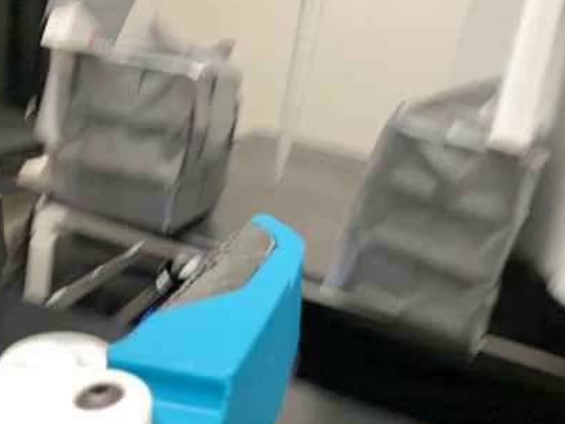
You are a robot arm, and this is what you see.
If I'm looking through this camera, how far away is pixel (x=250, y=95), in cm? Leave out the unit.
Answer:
95.4
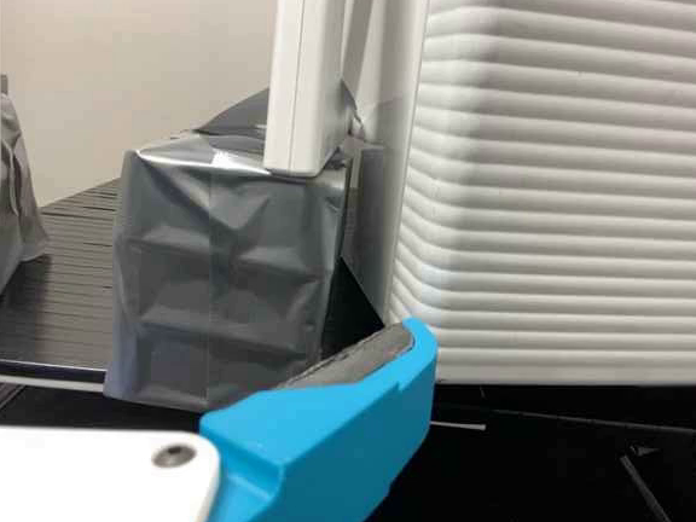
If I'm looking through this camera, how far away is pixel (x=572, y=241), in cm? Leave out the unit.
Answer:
18.5
